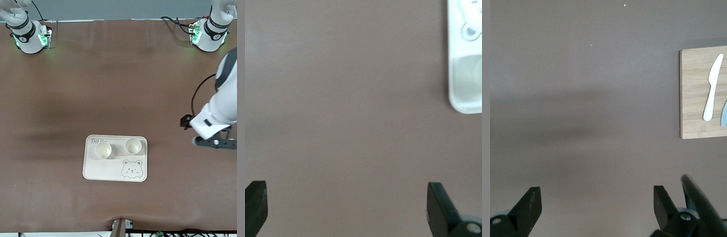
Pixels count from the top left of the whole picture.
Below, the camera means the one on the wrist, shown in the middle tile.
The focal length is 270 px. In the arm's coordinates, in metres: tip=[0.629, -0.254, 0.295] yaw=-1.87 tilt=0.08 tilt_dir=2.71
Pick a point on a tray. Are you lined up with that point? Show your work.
Tray: at (467, 99)
Going straight down, the gripper lands at: (359, 101)
Error right in the image ≈ 0.179 m
Error up in the image ≈ 0.002 m
Image right, in the arm's axes = (cos(yaw), sin(yaw)) = (cos(-1.87), sin(-1.87)) = (-0.295, -0.956)
Image up, in the arm's axes = (-sin(yaw), cos(yaw)) = (0.956, -0.295)
Move = error right × image right + error up × image up = 0.179 × (-0.295, -0.956) + 0.002 × (0.956, -0.295) = (-0.051, -0.172) m
New position = tip + move = (0.629, -0.254) + (-0.051, -0.172) = (0.578, -0.426) m
Distance to move = √((-0.051)² + (-0.172)²) = 0.179 m
Lined up (within 0.02 m)? 0.179 ≥ 0.02, so no
